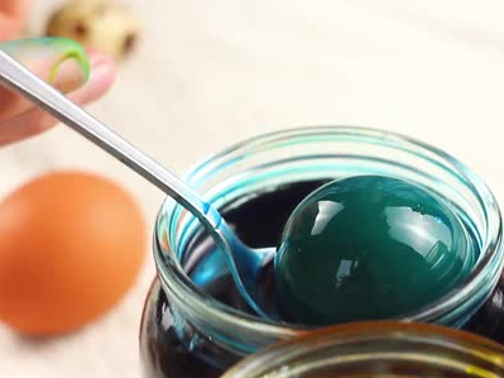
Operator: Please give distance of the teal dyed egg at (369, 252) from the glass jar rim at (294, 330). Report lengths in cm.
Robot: about 3.6 centimetres
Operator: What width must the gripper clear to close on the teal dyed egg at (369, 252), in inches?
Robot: about 1.9 inches
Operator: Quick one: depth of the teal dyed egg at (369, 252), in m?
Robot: about 0.368 metres
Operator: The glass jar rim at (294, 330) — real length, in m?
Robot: about 0.084 metres
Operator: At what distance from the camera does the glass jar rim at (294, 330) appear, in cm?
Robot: about 34.0 centimetres
